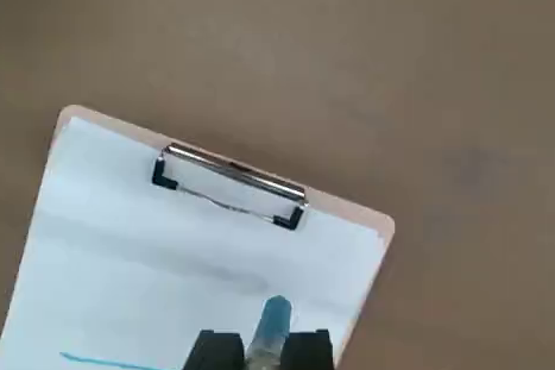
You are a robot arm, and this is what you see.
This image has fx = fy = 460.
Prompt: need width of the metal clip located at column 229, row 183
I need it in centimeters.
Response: ~2.8 centimeters

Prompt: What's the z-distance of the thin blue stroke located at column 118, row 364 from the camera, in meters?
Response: ~0.309 meters

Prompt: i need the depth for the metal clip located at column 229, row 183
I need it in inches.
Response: ~11.3 inches

